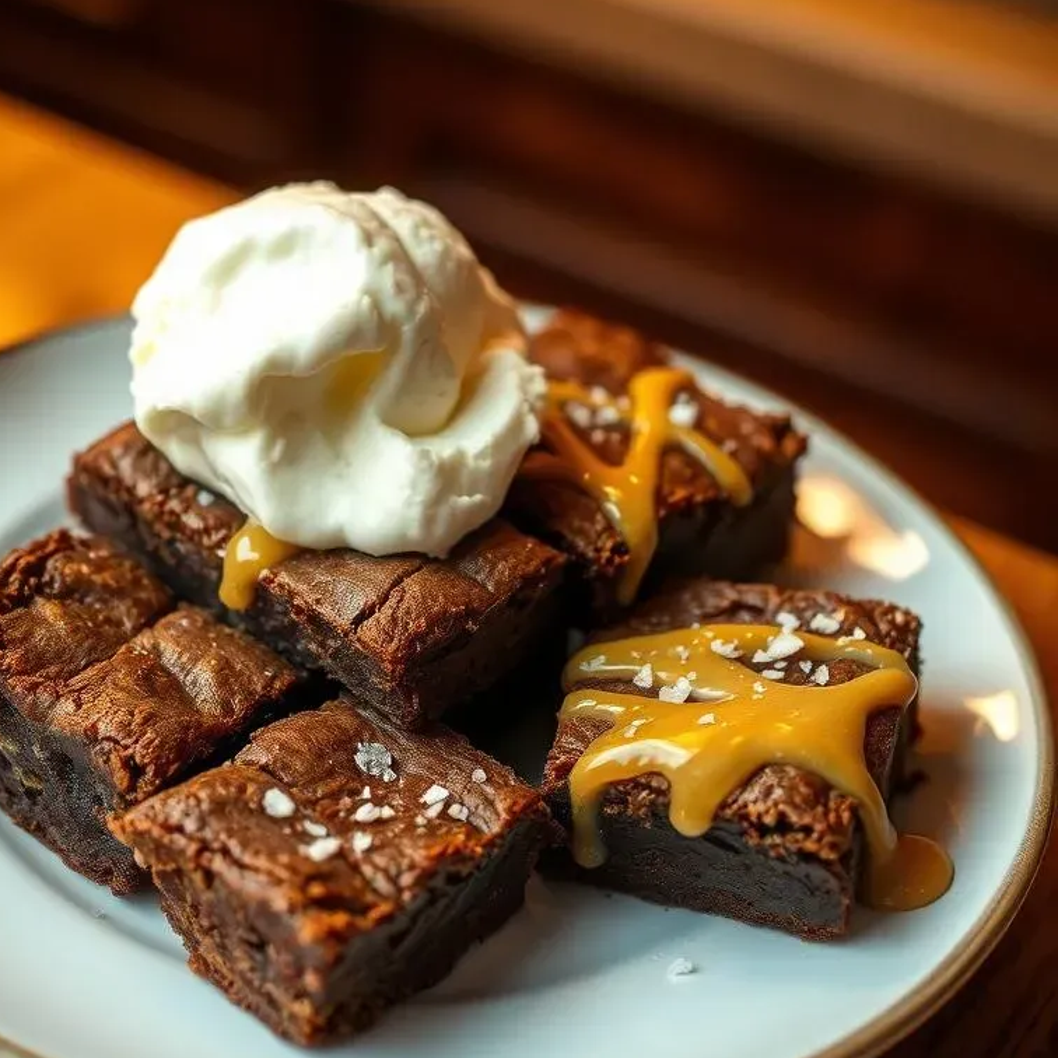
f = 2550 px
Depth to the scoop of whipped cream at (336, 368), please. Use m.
0.449 m

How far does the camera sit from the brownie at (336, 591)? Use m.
0.439 m

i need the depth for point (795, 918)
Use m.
0.417 m

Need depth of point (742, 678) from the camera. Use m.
0.433 m

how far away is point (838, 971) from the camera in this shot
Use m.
0.410 m

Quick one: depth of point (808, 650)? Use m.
0.440 m

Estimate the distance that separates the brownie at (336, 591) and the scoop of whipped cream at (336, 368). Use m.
0.040 m

